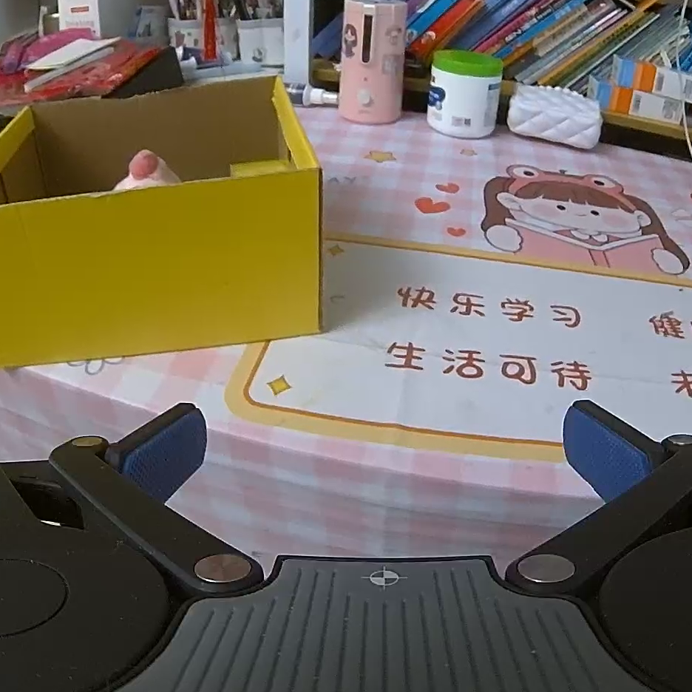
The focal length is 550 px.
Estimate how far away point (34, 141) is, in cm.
41.2
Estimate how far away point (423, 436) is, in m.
0.298
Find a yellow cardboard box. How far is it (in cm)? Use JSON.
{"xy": [134, 259], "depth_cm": 28.9}
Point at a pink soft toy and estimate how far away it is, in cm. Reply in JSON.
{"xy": [146, 172], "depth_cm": 36.7}
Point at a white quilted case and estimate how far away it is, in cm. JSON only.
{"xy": [555, 117], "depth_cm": 67.0}
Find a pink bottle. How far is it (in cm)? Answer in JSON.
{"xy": [372, 60], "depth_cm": 65.9}
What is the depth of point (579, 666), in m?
0.043
